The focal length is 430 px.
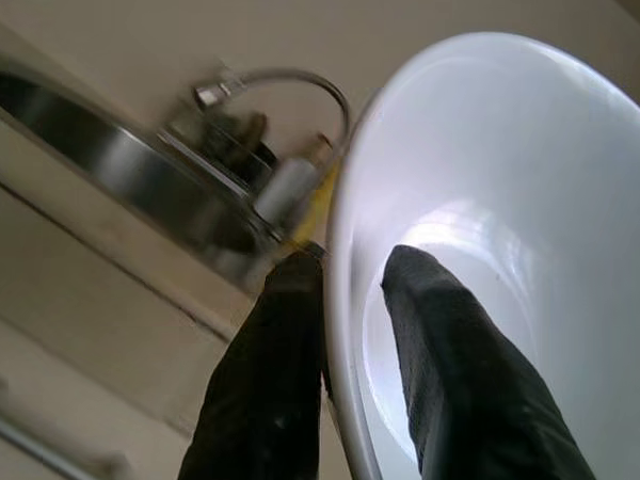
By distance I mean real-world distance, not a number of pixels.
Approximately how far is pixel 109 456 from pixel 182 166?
0.55 metres

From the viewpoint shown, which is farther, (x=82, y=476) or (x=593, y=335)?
(x=82, y=476)

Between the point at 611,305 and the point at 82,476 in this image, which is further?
the point at 82,476

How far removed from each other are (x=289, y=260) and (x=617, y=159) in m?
0.12

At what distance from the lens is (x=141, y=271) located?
274 millimetres

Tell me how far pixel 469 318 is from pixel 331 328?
2.2cm

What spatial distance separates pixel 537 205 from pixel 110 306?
25.1 cm

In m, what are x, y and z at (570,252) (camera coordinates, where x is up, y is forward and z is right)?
(-0.004, 0.152, 0.088)

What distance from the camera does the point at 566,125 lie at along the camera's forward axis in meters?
0.13

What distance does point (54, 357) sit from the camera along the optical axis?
27.9cm

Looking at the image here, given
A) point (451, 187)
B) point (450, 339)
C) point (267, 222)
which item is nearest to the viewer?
point (450, 339)

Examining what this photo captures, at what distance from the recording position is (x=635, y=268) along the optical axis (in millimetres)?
144

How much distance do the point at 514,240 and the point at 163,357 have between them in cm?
22.7

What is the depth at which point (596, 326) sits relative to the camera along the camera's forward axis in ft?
0.49

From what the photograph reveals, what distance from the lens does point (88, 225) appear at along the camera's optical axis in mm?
270

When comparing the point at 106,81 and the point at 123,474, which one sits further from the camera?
the point at 106,81

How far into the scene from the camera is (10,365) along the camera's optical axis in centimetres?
27.8

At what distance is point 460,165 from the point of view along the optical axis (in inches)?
5.36

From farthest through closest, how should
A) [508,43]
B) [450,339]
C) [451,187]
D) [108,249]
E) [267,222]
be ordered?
[267,222], [108,249], [451,187], [508,43], [450,339]

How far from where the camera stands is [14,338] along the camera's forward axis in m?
0.28

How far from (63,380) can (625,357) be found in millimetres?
307

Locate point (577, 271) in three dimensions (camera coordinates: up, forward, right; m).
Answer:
(-0.011, 0.152, 0.090)

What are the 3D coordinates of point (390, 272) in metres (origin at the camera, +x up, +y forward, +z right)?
(-0.007, 0.091, 0.015)
